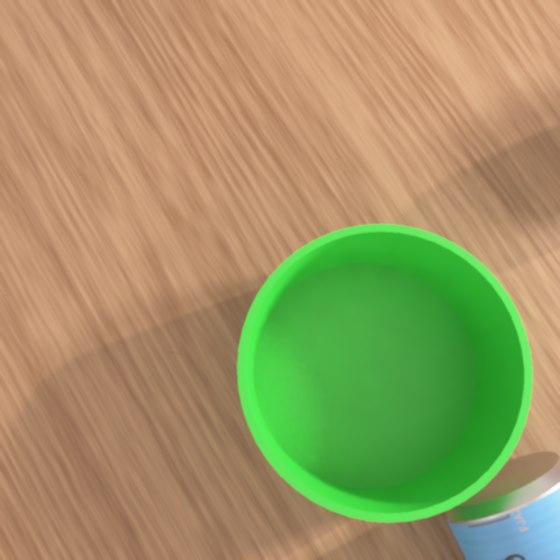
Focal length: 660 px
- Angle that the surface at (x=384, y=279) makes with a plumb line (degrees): 90
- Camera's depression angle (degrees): 80
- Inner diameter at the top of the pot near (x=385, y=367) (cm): 10
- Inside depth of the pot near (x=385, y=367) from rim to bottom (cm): 5
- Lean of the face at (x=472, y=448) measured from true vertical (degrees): 2
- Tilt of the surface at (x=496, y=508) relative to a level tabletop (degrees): 52
